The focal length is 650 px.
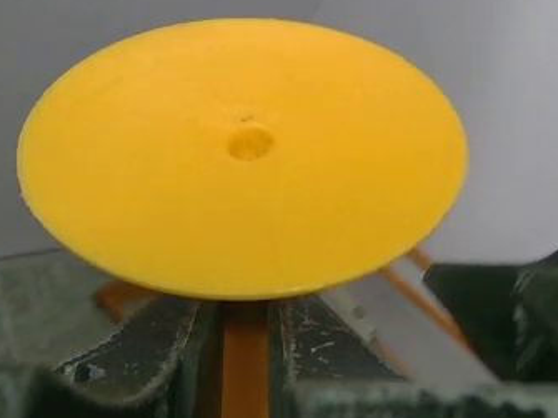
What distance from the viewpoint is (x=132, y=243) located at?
0.093 metres

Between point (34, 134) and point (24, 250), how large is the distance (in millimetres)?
859

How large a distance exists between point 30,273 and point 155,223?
0.845 m

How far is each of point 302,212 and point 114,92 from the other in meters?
0.043

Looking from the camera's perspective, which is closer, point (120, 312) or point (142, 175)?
point (142, 175)

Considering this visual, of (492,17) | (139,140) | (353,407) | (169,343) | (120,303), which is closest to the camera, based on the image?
(353,407)

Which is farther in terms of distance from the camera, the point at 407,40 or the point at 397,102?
the point at 407,40

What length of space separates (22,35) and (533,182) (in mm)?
618

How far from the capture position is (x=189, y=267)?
3.52 inches

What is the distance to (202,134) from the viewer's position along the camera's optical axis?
0.347 feet

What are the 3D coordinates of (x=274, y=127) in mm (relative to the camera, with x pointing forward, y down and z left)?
(105, -13, 1)

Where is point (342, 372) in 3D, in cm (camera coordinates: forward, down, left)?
(7.7, 1.9, -0.7)

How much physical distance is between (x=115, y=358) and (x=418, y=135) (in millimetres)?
55

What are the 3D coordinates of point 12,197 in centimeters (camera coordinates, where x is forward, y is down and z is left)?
(82.5, -1.5, 33.7)

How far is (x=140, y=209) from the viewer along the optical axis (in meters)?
0.097

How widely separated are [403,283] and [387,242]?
62.3cm

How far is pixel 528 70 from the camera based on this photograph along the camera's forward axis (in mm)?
794

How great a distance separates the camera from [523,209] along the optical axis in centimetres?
81.0

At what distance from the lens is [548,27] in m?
0.776

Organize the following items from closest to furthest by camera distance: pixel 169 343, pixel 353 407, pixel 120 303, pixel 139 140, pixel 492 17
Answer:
pixel 353 407, pixel 169 343, pixel 139 140, pixel 492 17, pixel 120 303

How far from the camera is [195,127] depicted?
0.351 ft

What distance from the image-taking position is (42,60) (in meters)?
0.720

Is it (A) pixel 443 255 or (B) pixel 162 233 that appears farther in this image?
(A) pixel 443 255
